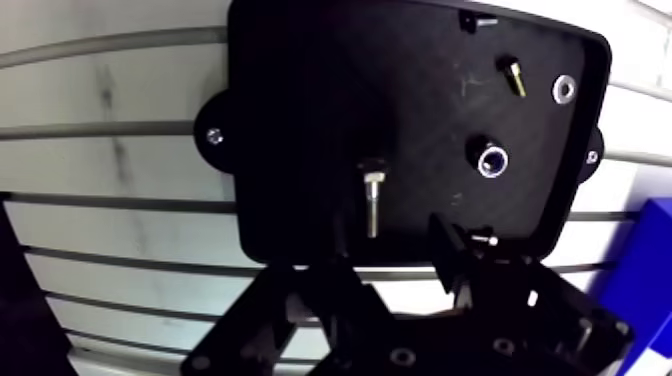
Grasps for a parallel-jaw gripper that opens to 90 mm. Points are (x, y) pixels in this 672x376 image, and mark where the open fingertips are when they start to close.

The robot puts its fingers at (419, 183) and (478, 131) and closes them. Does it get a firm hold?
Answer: No

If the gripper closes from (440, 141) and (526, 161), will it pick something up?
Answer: Yes

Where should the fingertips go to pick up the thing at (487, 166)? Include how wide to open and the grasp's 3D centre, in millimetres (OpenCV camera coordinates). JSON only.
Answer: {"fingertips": [[456, 180], [512, 129]], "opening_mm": 43, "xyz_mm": [90, -20, 198]}

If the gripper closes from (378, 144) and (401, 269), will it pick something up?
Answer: Yes

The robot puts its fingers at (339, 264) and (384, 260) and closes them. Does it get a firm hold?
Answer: No

